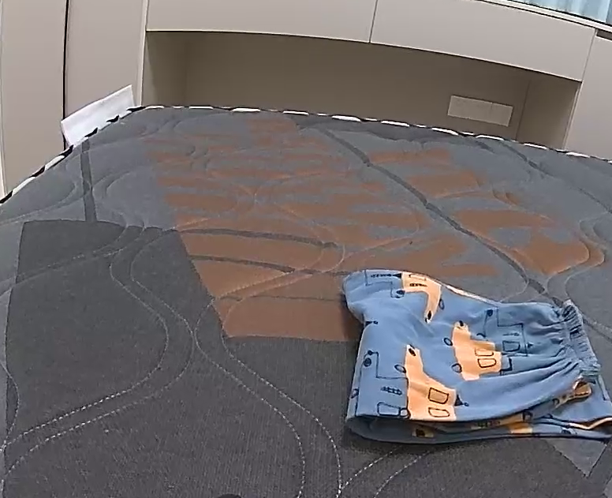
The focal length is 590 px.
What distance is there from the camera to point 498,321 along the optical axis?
56.1 centimetres

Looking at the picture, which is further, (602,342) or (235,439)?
(602,342)

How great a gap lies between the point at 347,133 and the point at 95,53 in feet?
3.34

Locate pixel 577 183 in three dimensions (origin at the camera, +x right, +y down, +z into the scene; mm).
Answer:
(554, -152, 1122)

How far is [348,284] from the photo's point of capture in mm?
606

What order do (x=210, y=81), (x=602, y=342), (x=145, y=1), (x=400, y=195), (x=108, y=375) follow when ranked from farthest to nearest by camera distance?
1. (x=210, y=81)
2. (x=145, y=1)
3. (x=400, y=195)
4. (x=602, y=342)
5. (x=108, y=375)

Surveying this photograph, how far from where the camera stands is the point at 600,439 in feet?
1.44

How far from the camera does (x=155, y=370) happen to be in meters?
0.49

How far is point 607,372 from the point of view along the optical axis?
52.8cm

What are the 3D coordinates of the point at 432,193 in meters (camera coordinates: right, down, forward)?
(0.204, -0.093, 0.944)

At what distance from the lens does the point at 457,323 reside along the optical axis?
0.56 m

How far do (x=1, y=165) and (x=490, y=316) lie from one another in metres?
1.90

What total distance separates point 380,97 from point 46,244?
5.752 feet

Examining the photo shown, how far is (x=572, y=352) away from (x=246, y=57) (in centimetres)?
187.1

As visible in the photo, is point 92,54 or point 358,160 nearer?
point 358,160

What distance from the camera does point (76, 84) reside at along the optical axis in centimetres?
178.6

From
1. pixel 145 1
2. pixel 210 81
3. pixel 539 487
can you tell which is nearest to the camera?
pixel 539 487

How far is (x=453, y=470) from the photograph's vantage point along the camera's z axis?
0.41 m

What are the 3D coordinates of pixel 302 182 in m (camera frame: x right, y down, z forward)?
(-0.008, -0.106, 0.936)

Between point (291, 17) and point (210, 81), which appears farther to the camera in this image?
point (210, 81)

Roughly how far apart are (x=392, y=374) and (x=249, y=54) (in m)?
1.87

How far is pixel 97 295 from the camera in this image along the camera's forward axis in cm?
58.7

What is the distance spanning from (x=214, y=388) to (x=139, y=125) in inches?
33.86
